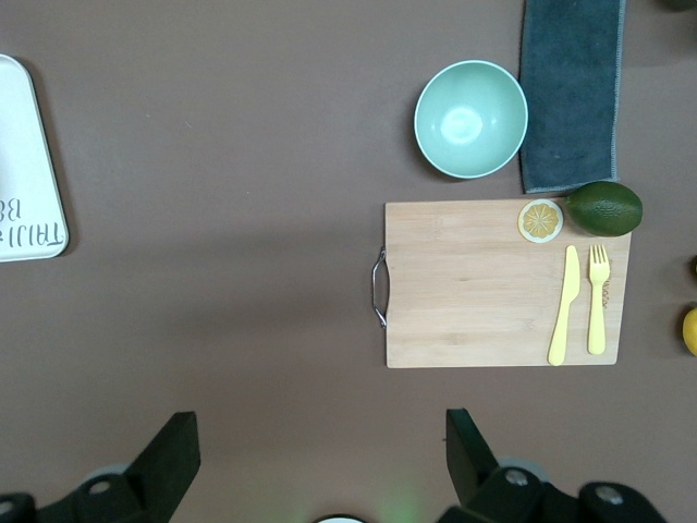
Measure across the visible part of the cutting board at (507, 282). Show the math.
True size ≈ 32.4 cm
Edge pixels: (388, 284), (625, 281)
Apparent size = √((625 - 388)² + (284 - 281)²) = 237 px
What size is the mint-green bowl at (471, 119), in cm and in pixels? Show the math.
True size ≈ 13.7 cm
Edge pixels: (471, 60), (471, 178)
Apparent size = 178 - 60 = 118 px
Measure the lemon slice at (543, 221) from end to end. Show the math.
True size ≈ 5.7 cm
Edge pixels: (518, 221), (562, 221)
Apparent size = 562 - 518 = 44 px
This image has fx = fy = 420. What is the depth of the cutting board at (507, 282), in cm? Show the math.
Depth = focal length × true size / apparent size = 420 × 32.4 / 237 = 57.4 cm
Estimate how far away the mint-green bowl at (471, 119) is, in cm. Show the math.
Depth = focal length × true size / apparent size = 420 × 13.7 / 118 = 48.8 cm
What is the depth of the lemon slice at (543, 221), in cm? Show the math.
Depth = focal length × true size / apparent size = 420 × 5.7 / 44 = 54.4 cm
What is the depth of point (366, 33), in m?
0.523
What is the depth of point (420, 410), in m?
0.627
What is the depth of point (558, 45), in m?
0.517
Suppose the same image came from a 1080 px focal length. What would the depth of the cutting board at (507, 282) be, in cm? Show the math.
Depth = focal length × true size / apparent size = 1080 × 32.4 / 237 = 147.6 cm
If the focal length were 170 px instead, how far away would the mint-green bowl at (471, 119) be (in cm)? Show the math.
Depth = focal length × true size / apparent size = 170 × 13.7 / 118 = 19.7 cm
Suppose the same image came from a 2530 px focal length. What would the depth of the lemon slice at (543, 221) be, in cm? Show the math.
Depth = focal length × true size / apparent size = 2530 × 5.7 / 44 = 327.8 cm
